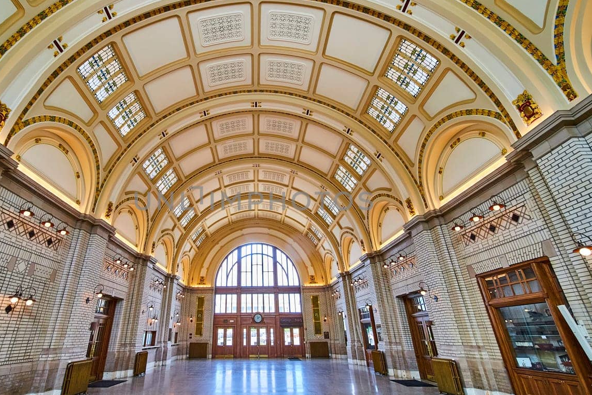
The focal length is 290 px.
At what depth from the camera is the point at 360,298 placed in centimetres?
1843

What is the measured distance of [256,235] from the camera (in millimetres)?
27157

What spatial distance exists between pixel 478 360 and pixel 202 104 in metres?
12.5

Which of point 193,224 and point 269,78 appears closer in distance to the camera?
point 269,78

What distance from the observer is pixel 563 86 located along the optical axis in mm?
7053

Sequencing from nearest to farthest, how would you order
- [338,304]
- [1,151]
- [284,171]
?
[1,151] < [284,171] < [338,304]

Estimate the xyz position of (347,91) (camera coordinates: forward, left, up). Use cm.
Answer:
(1145, -176, 397)

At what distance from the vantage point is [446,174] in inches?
428

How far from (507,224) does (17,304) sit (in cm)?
1291

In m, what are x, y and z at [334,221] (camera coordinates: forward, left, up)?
(19.50, -2.16, -1.53)

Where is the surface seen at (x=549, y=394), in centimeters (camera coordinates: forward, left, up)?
(757, -553, -440)

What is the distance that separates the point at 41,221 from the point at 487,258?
1275 centimetres

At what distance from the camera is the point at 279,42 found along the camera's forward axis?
10.3 metres

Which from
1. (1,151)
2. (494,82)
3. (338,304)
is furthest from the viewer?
(338,304)

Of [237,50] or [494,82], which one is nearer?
[494,82]

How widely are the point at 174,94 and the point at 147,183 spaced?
467 centimetres

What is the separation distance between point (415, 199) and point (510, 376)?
18.4 ft

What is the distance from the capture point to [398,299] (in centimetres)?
1433

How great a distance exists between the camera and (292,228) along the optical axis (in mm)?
26554

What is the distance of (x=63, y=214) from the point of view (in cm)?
842

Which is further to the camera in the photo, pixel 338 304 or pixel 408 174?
pixel 338 304

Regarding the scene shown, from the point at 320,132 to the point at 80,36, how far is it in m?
9.82

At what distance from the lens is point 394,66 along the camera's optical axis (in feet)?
32.5
